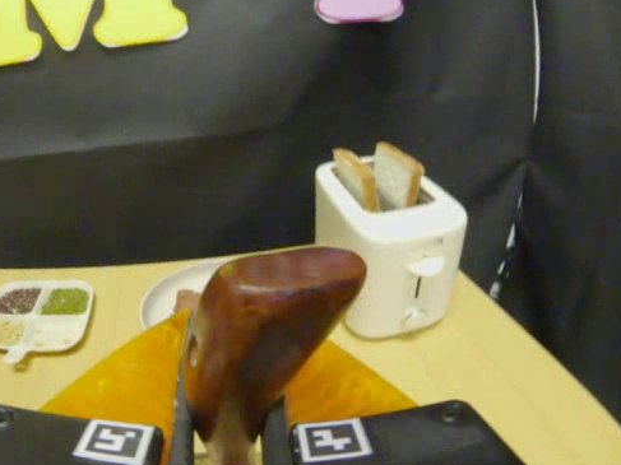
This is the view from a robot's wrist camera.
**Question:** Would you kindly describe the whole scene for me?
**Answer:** A gripper with black-and-white markers on its fingers is holding a glossy brown object above a light wooden table. On the table are a white toaster with bread in it, a plate, and a divided white dish with small grains or seeds. A dark backdrop hangs behind, with yellow and purple shapes near the top.

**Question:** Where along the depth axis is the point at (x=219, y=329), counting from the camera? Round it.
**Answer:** The point at (x=219, y=329) appears at a camera distance of 7 centimetres.

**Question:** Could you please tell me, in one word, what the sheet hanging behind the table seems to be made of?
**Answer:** Fabric

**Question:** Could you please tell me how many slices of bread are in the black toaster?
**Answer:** The toaster is actually white, and there are two slices of bread in it.

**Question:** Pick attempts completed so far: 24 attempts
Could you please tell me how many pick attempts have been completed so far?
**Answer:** So far, 24 attempts have been completed.

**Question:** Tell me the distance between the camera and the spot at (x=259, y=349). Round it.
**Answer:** The z-distance from the camera to the spot at (x=259, y=349) is 8 centimetres.

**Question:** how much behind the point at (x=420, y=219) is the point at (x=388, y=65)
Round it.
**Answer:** Taking the point at (x=420, y=219) as the reference, the point at (x=388, y=65) is farther away by 28 centimetres.

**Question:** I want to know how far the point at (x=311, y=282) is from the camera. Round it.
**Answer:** Relative to the camera, the point at (x=311, y=282) sits at a depth of 7 centimetres.

